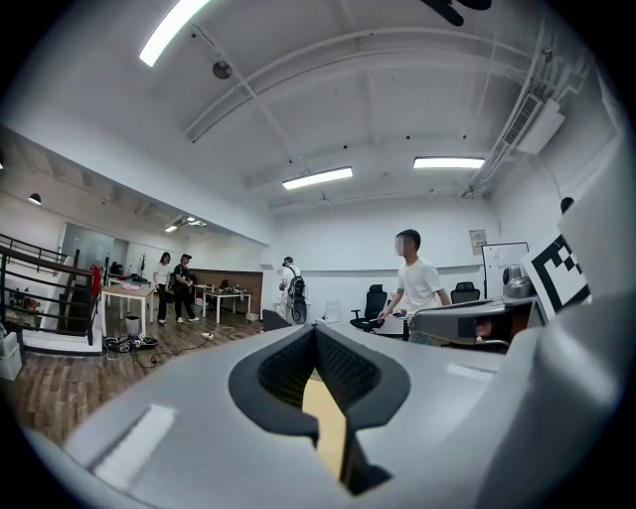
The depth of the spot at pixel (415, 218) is 3.06 meters.
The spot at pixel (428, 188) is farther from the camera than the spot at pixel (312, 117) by 0.93 meters.
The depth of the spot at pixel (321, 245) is 3.74 meters.
